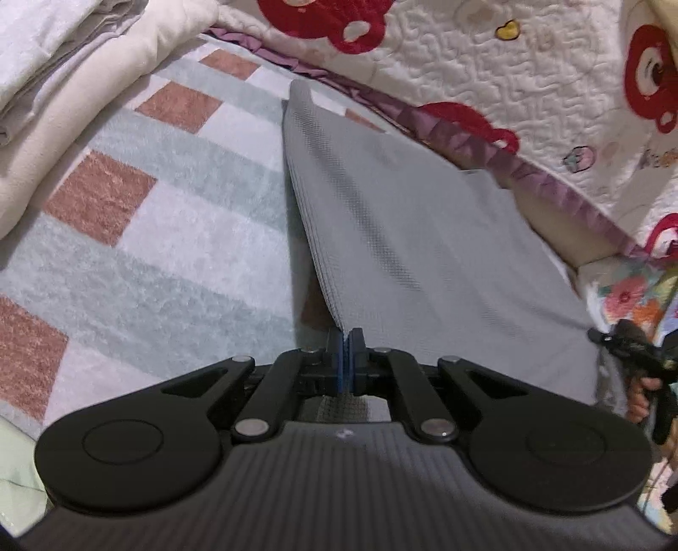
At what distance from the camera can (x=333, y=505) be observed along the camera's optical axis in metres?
0.040

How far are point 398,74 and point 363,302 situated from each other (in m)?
0.368

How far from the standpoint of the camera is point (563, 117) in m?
0.406

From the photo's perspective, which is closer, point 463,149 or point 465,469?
point 465,469

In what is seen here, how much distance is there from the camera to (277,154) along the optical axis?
285mm

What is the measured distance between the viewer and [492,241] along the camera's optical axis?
1.326 feet

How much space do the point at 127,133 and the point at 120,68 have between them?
5.9cm

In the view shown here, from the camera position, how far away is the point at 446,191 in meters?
0.408

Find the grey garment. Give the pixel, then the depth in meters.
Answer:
(406, 237), 0.293 meters

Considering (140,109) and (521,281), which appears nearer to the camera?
(140,109)

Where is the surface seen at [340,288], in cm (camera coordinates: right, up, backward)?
(-0.2, -1.9, -21.3)

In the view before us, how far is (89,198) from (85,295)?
0.239ft

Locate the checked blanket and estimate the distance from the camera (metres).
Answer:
[169,254], 0.182 metres

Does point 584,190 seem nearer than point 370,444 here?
No

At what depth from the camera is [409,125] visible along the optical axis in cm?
47.5

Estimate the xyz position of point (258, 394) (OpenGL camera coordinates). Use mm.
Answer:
(-22, -34, -74)

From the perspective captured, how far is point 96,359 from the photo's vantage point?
126 mm

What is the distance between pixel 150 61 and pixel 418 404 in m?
0.334

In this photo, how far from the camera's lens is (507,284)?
35.7 cm
